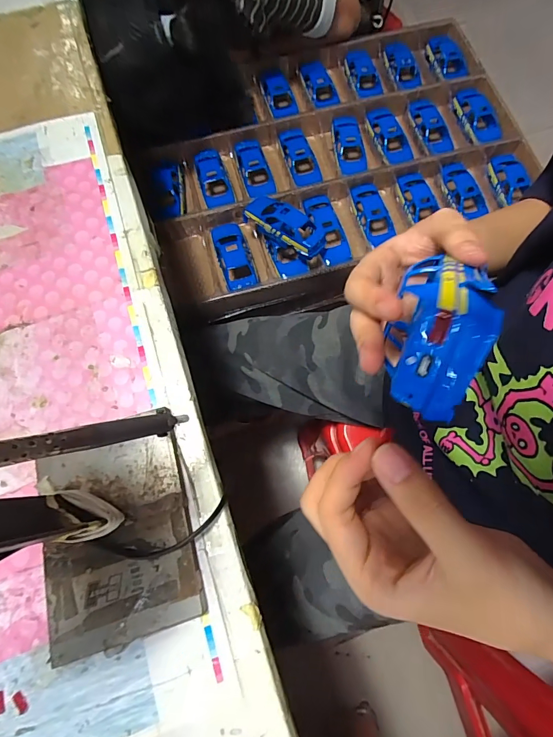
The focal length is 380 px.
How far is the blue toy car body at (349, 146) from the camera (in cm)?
65.0
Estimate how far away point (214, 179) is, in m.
0.611
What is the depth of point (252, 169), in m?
0.621
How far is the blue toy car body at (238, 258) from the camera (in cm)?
57.8
